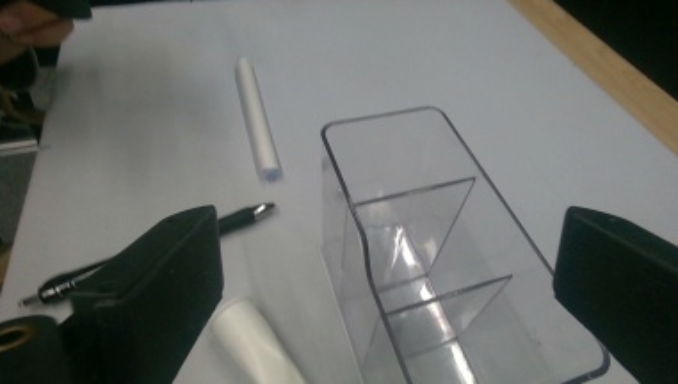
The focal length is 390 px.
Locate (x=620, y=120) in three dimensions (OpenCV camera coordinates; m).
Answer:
(0.260, -0.066, 0.351)

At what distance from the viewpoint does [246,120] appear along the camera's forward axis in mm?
324

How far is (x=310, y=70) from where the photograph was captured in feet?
1.229

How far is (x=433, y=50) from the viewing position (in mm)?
408

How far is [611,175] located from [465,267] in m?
0.200

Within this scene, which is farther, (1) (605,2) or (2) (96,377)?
(1) (605,2)

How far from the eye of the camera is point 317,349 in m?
0.214

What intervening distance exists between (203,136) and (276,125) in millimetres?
59

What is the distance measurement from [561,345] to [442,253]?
0.086m

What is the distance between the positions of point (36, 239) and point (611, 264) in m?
0.300

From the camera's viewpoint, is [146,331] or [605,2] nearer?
[146,331]

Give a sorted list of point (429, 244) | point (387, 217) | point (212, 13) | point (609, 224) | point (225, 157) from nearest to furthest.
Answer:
point (609, 224) → point (387, 217) → point (429, 244) → point (225, 157) → point (212, 13)

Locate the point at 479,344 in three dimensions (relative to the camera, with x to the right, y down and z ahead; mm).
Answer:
(81, 87, 218)

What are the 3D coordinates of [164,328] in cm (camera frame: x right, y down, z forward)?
(-3.1, 2.5, 6.9)

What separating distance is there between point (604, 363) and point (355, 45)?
36.2cm

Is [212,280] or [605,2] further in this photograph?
[605,2]

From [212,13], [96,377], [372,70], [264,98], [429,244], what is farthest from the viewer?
[212,13]

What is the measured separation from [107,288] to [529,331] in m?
0.152

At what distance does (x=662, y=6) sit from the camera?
1180 mm

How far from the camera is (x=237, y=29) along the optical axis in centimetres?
41.1

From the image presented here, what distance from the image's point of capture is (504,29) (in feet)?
1.453

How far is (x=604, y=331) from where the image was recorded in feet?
0.269

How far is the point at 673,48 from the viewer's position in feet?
3.960
